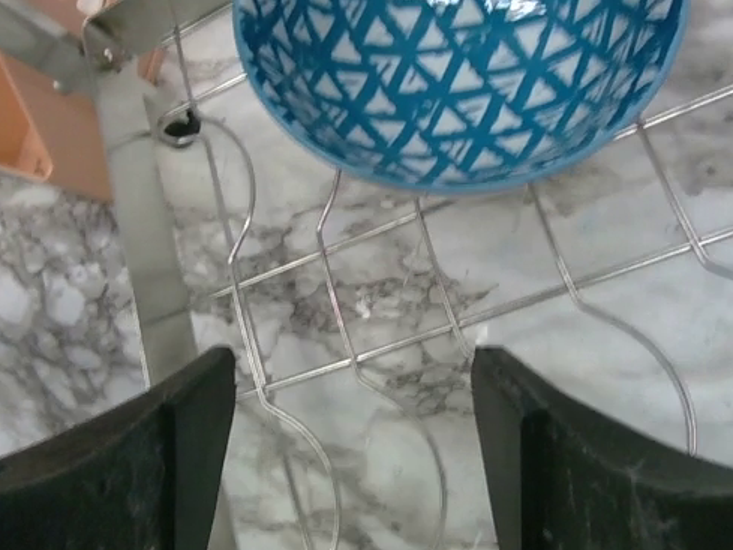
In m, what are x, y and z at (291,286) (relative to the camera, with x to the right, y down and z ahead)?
(-0.034, 0.006, 0.272)

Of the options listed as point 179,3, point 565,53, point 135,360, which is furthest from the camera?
point 135,360

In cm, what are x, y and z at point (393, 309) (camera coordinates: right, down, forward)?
(1.2, 1.5, 25.3)

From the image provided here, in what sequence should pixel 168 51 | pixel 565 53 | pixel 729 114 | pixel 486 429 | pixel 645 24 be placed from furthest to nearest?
pixel 168 51 → pixel 729 114 → pixel 565 53 → pixel 645 24 → pixel 486 429

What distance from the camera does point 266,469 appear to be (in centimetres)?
26.3

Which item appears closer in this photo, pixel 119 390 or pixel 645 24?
pixel 645 24

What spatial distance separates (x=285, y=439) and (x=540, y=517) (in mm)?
186

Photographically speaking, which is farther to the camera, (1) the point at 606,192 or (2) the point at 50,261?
(2) the point at 50,261

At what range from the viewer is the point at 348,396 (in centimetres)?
25.4

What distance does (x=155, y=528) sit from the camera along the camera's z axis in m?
0.092

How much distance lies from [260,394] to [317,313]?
4.6 centimetres

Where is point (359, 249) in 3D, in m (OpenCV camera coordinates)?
(-0.003, -0.011, 0.263)

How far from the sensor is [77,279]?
0.322 metres

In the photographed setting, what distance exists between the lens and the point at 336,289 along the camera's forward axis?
10.39 inches

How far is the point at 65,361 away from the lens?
31.6 centimetres

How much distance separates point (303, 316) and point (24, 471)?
0.641 ft

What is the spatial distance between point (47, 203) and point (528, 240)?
269mm

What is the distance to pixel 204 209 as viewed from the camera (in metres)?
0.297

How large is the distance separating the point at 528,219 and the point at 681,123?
67 millimetres

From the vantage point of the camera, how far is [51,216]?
336 mm

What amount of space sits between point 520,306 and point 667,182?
0.072 meters

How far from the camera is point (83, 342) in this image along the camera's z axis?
1.028ft

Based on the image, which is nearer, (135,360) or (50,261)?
(135,360)
